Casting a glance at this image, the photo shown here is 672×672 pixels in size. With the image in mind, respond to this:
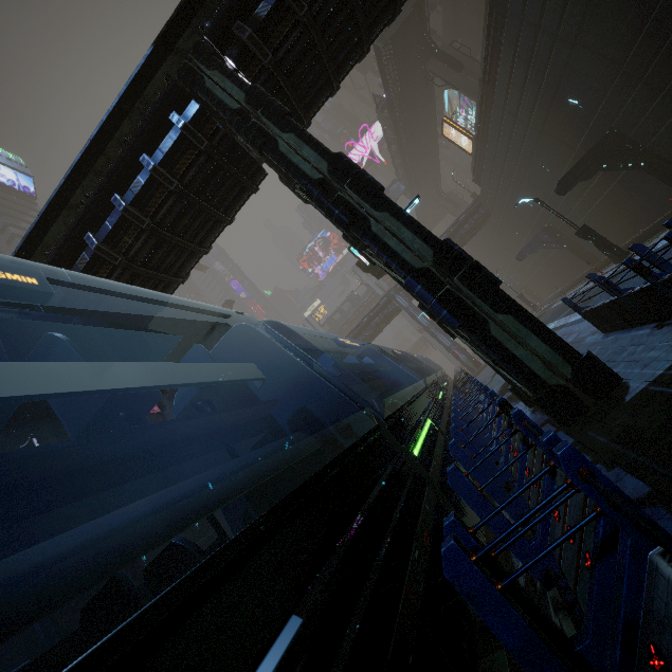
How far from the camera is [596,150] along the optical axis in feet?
55.5

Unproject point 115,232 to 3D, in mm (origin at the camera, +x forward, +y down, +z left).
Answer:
(9424, -2873, 6116)

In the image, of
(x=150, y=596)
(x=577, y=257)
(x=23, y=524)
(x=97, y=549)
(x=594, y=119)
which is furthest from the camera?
(x=577, y=257)

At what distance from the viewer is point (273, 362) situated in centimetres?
505

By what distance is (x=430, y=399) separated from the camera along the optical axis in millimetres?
10847

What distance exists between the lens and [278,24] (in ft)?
27.1

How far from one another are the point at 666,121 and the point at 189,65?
1932 centimetres

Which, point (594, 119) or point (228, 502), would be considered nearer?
point (228, 502)

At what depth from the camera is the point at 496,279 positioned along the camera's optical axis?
5.94 metres

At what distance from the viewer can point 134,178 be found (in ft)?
30.5

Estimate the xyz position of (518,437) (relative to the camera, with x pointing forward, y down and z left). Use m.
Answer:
(4.84, 1.46, -2.60)

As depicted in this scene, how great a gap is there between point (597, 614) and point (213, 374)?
3115 millimetres

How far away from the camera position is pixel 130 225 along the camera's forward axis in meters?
9.39

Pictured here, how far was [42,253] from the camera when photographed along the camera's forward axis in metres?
9.85

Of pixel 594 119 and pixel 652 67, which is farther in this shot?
pixel 594 119

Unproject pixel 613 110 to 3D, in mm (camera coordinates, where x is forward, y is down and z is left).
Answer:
(16032, -10675, -13156)

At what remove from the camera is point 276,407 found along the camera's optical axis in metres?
4.98

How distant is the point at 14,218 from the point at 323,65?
3003 inches

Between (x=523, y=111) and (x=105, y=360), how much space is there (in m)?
25.5

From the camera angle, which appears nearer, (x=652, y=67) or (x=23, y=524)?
(x=23, y=524)

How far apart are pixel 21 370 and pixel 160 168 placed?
8.86 m

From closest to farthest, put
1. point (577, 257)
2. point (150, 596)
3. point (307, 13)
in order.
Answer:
point (150, 596) → point (307, 13) → point (577, 257)

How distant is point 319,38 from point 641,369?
1025cm
